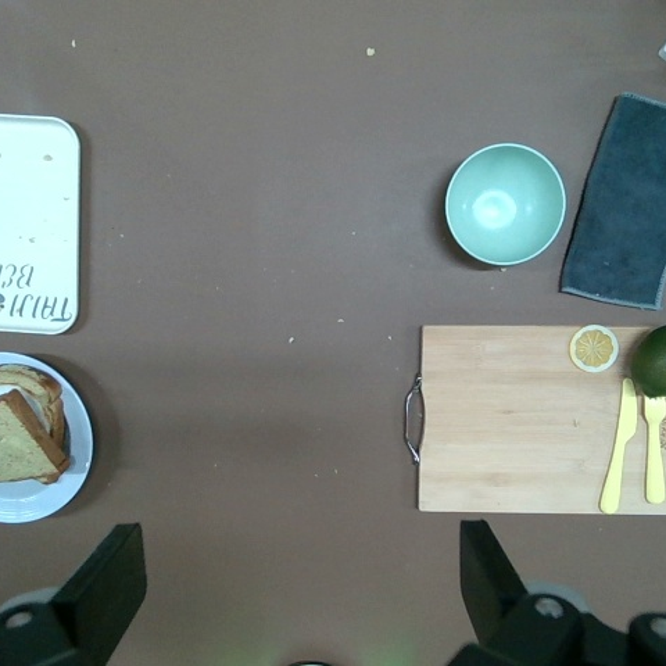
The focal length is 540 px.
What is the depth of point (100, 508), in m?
0.708
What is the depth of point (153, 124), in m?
0.649
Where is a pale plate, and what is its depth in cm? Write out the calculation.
Location: (20, 500)
Edges: (6, 353), (6, 522)
Span in pixels = 522 - 353 = 169 px
Physical span ≈ 22.0 cm
Distance from the camera = focal length * physical span / span in pixels = 540 * 22.0 / 169 = 70.3 cm
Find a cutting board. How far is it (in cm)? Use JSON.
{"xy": [519, 433], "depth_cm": 66.1}
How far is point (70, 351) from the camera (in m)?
0.686
